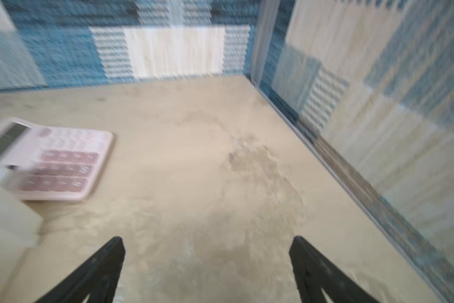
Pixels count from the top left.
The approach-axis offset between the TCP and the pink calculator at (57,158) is 0.147 meters.
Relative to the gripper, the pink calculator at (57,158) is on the left.
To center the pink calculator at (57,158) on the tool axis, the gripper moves 0.205 meters to the left and 0.028 meters down.
